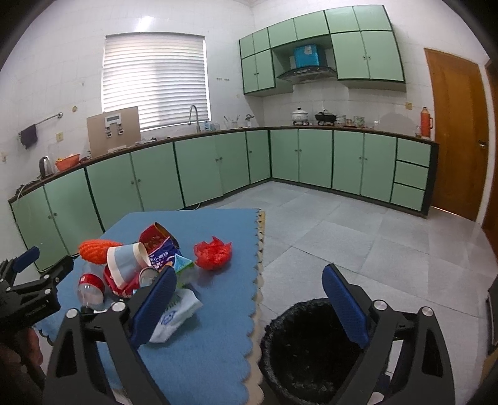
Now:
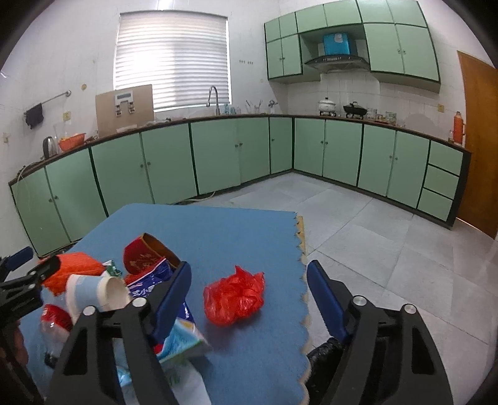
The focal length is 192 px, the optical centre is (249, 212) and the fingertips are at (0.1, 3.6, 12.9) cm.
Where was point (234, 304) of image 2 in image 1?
[211, 254]
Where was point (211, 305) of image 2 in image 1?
[198, 253]
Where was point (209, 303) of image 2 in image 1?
[196, 251]
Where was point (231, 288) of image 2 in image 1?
[210, 247]
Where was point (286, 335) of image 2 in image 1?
[245, 274]
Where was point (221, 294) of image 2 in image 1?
[203, 248]
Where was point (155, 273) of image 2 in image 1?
[162, 247]
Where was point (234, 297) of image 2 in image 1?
[212, 251]
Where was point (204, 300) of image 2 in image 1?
[194, 252]
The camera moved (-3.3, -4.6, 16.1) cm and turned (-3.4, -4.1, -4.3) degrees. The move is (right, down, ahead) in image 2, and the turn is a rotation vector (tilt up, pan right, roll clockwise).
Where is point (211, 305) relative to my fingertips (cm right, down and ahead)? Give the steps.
In image 1: (198, 253)
Lens distortion: too large to triangulate
Depth by eye ≈ 17.0 cm
Right of the camera ≈ -3.7 cm
Down from the camera ≈ 9.1 cm
From the fingertips = (right, down, depth) - fingertips = (-3.7, 9.1, 17.0) - (0.1, 3.6, 12.9) = (-3.8, 5.5, 4.1) cm
Would closing now pinch that exact spot? no
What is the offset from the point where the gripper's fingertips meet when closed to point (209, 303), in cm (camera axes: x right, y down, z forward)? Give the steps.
In image 1: (196, 251)
Lens distortion: too large to triangulate
Depth by eye ≈ 17.2 cm
Right of the camera ≈ -4.0 cm
Down from the camera ≈ 9.0 cm
From the fingertips = (right, down, depth) - fingertips = (-4.0, 9.0, 17.2) - (0.1, 3.6, 12.9) = (-4.1, 5.4, 4.3) cm
Would closing now pinch that exact spot? no
